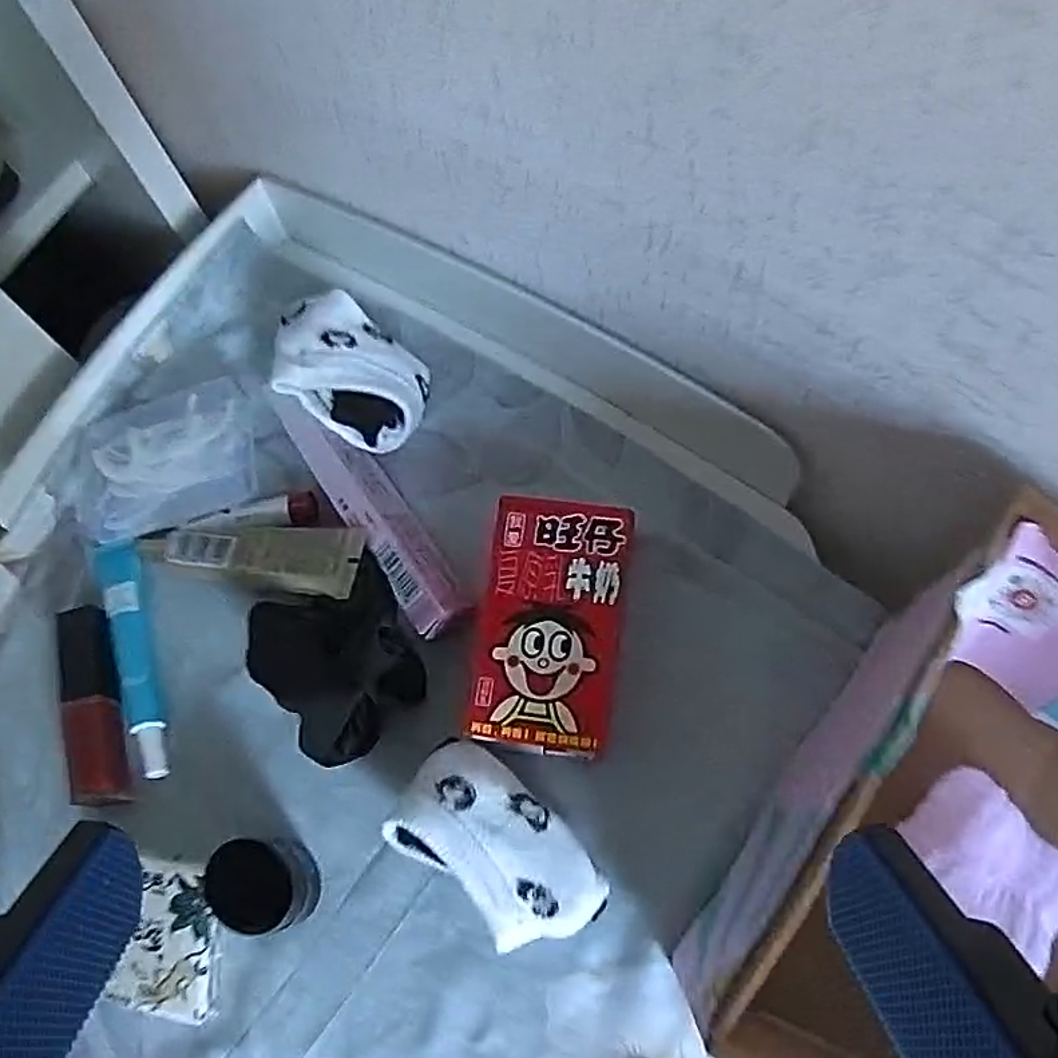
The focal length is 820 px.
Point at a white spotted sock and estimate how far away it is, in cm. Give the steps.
Pixel: (499, 863)
Edges: (416, 772), (578, 932)
Apparent span = √((578 - 416)² + (932 - 772)²) = 228 px
Real span ≈ 7.7 cm
Distance from the camera = focal length × real span / apparent span = 820 × 7.7 / 228 = 27.7 cm
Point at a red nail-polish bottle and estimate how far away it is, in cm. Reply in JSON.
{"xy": [91, 706], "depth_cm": 31.2}
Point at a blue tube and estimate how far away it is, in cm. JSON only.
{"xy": [129, 634], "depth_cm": 32.5}
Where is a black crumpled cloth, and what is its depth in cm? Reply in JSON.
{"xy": [343, 668], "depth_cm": 28.1}
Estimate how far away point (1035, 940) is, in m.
0.21
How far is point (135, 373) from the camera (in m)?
0.35
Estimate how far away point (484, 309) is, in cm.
32.3
